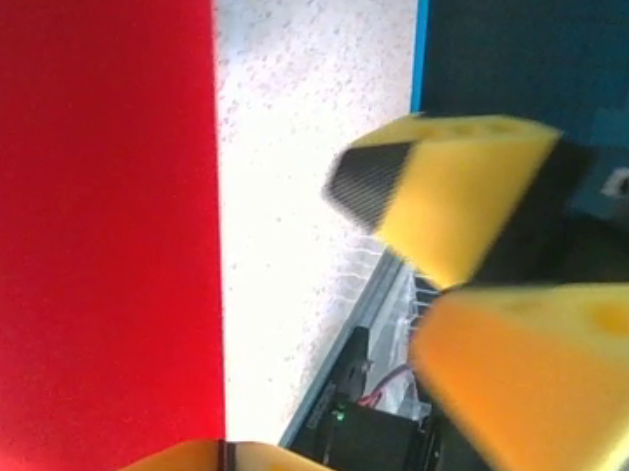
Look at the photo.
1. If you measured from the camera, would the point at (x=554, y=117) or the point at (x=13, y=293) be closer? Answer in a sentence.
That would be the point at (x=13, y=293).
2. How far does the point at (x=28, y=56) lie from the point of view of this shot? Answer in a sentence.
It's roughly 15.5 centimetres from the lens.
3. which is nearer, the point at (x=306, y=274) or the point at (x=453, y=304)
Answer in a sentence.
It's the point at (x=453, y=304).
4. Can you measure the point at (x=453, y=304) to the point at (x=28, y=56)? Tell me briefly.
Around 11.2 centimetres.
